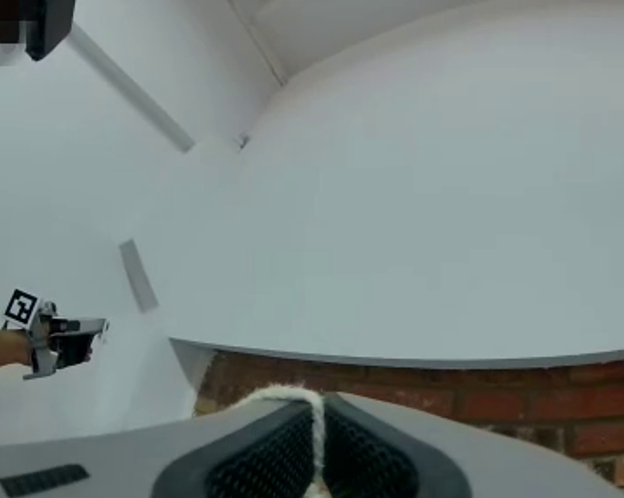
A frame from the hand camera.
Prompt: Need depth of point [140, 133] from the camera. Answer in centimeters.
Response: I'd say 88.5 cm.

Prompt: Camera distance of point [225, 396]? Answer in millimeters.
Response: Close to 663 mm.

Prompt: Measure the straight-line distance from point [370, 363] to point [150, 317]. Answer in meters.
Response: Estimated: 0.694 m.

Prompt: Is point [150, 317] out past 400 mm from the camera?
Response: Yes.

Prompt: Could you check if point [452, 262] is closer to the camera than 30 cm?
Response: No.

